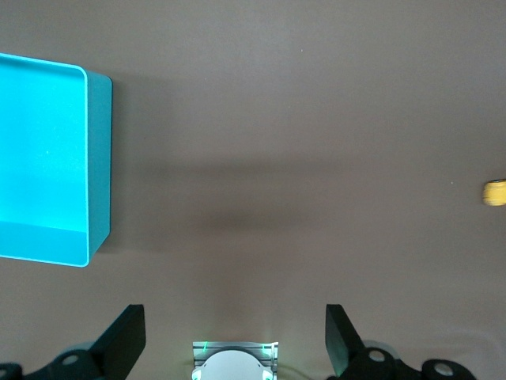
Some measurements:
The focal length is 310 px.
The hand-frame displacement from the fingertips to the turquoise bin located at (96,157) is 248 mm left, 90 mm up and 339 mm forward.
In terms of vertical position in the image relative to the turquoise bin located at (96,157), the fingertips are further down.
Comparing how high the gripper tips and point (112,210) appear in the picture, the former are lower.
